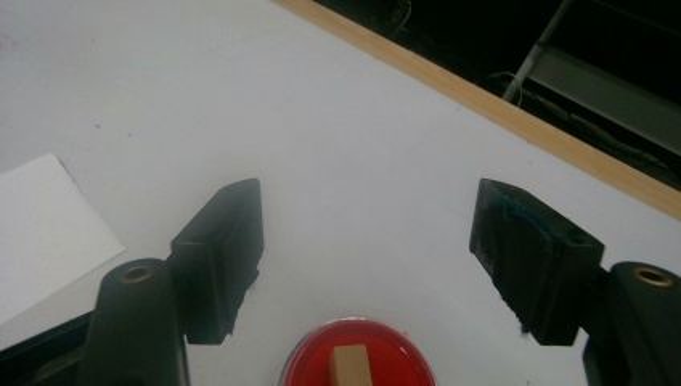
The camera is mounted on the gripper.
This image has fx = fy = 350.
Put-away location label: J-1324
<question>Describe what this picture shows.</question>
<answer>Two dark gripper fingers are open above a pale tabletop with a wood-coloured edge, with a tan block in a round red container at the bottom and a white sheet at the left.</answer>
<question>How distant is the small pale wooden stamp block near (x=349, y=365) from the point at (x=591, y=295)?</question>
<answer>11.0 cm</answer>
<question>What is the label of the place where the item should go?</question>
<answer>J-1324</answer>
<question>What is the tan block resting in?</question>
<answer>A round red container</answer>
